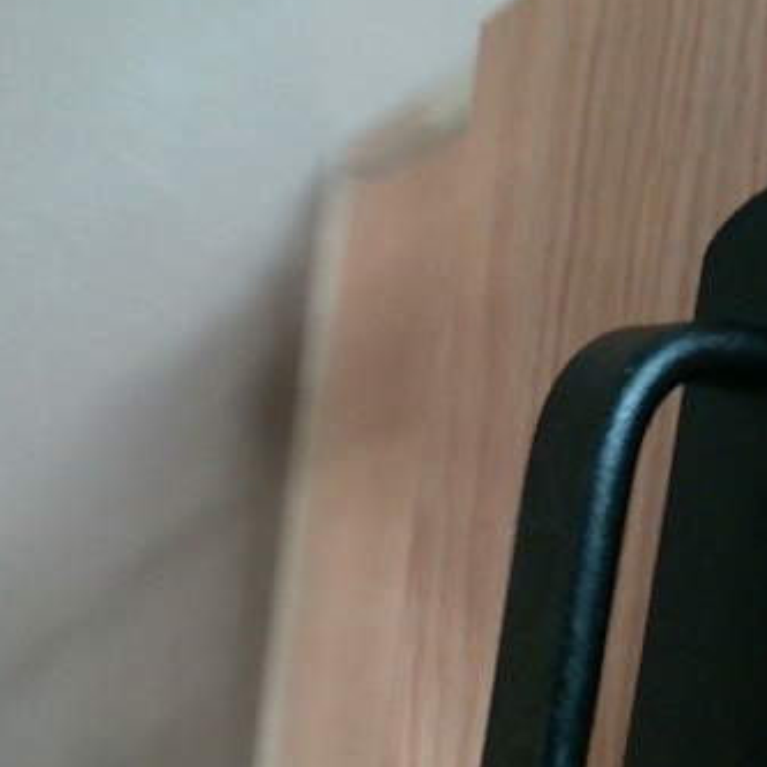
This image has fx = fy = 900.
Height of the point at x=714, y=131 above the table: 8.7 in.
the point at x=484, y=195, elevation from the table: 6.2 in.
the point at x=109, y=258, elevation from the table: 0.0 in.
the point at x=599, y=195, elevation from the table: 7.7 in.
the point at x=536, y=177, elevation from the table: 6.9 in.
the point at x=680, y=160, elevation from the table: 8.4 in.
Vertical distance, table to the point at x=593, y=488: 9.9 in.
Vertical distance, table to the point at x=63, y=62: 0.0 in.
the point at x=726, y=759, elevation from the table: 9.8 in.
